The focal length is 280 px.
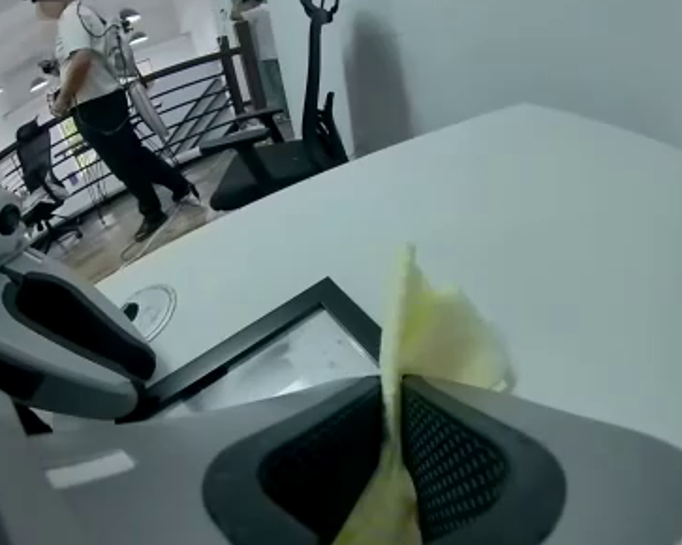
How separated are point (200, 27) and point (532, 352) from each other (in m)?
4.56

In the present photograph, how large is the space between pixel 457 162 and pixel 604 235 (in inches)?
7.06

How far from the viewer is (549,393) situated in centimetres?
11.2

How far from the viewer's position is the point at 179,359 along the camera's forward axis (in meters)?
0.18

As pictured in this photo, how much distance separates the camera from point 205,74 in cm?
272.5

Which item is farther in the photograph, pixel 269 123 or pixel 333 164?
pixel 269 123

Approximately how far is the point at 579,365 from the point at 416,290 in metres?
0.10

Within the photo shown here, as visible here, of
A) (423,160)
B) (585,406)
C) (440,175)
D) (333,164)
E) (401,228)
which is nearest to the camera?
(585,406)

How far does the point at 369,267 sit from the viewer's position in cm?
20.0

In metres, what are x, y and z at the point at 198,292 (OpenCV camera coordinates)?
(-0.112, 0.017, 0.219)

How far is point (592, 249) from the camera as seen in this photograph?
0.16 m

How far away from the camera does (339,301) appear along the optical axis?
6.58 inches

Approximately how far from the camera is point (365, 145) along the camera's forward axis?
133.0 centimetres

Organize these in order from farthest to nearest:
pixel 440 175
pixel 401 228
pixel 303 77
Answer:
pixel 303 77 > pixel 440 175 > pixel 401 228

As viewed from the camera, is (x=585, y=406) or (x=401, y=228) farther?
(x=401, y=228)

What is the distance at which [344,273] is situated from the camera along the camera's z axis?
0.664 feet

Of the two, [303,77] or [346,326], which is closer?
[346,326]

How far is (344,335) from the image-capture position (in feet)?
0.51

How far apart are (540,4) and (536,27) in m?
0.06

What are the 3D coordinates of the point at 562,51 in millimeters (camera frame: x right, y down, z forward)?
(473, -486, 389)

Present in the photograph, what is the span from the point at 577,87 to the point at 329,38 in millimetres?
1206

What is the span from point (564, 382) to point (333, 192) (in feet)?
0.84

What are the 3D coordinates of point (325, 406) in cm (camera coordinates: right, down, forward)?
(-0.6, 4.3, 8.8)
